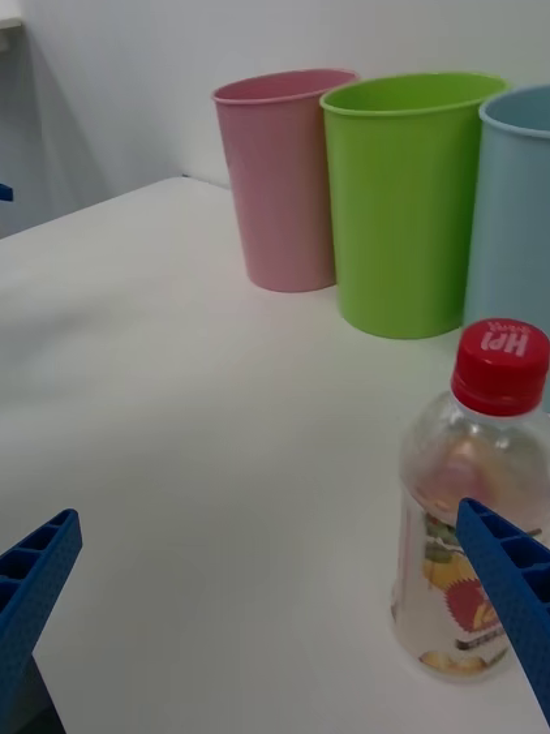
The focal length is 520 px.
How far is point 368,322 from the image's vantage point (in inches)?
21.41

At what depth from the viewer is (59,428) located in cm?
48.7

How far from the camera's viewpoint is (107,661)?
0.307 metres

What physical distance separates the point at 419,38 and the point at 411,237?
0.277m

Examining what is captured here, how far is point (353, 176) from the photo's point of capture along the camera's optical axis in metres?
0.456

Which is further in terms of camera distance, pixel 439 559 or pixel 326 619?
pixel 326 619

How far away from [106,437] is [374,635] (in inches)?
11.36

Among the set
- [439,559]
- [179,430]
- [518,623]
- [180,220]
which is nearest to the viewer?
[518,623]

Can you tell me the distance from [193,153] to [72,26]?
1.561ft

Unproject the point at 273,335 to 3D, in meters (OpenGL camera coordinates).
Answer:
(-0.002, 0.035, -0.572)

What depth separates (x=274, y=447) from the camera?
1.427 feet

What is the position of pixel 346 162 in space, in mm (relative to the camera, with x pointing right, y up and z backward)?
(63, 182, -458)

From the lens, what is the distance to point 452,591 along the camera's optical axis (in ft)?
0.752

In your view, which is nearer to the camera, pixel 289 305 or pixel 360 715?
pixel 360 715

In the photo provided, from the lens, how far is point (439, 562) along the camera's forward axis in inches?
8.81

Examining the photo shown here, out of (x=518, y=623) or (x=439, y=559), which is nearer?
(x=518, y=623)

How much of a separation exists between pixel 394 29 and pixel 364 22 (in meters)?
0.046

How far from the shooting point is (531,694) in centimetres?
26.9

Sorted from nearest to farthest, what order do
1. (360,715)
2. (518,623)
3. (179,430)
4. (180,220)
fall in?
(518,623) < (360,715) < (179,430) < (180,220)

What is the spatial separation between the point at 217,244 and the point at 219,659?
612mm

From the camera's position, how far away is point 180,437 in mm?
458

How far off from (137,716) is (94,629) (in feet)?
0.213

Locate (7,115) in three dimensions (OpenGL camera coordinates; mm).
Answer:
(-950, 894, -1792)
